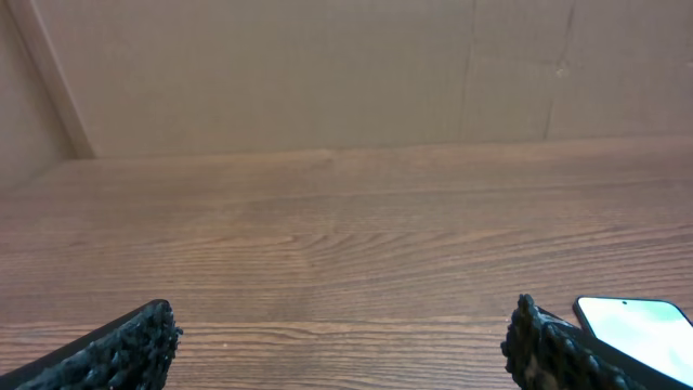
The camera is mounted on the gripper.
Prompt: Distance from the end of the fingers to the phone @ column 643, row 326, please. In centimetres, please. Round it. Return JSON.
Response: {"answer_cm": 29}

